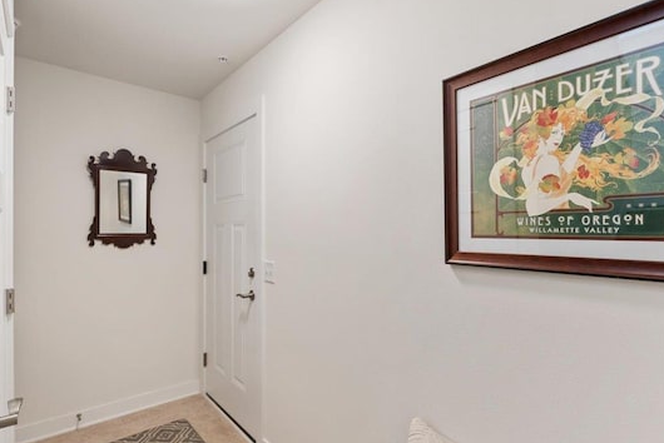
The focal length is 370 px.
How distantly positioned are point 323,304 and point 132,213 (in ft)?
6.42

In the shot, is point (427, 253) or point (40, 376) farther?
point (40, 376)

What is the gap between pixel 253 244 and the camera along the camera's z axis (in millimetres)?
2460

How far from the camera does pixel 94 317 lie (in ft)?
9.24

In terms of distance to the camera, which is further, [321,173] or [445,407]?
[321,173]

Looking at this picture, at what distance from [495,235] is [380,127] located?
26.2 inches

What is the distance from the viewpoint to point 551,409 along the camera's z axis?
3.13 feet

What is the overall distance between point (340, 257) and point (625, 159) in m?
1.14

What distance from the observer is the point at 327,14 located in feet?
5.96

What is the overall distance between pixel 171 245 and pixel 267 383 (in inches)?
59.3

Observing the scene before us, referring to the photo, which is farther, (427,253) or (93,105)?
(93,105)

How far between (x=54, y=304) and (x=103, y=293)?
0.93ft

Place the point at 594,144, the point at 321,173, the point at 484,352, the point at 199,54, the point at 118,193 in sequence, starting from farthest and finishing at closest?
the point at 118,193 → the point at 199,54 → the point at 321,173 → the point at 484,352 → the point at 594,144

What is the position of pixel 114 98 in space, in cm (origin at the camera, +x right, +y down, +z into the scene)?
(-160, -91, 292)

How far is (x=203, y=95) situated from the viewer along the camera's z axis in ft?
10.6

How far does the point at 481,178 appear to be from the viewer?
1.13 meters

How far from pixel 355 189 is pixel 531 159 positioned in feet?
2.55

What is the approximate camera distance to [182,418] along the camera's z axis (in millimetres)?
2771

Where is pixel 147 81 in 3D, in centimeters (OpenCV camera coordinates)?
(-137, -104, 293)

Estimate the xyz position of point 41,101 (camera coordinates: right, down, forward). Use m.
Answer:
(-1.92, -0.79, 2.65)

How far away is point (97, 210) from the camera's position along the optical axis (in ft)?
9.32

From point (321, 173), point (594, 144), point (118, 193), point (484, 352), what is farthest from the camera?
point (118, 193)

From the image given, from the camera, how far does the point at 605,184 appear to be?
0.86 m
